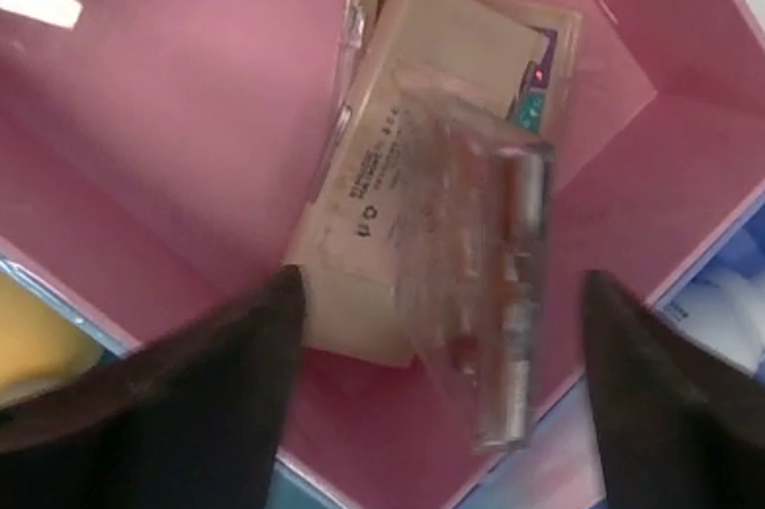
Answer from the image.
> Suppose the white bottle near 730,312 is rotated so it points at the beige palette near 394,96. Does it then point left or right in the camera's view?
left
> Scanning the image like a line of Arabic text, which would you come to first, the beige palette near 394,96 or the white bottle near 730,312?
the white bottle
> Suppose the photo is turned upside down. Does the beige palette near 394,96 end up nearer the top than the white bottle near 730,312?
no
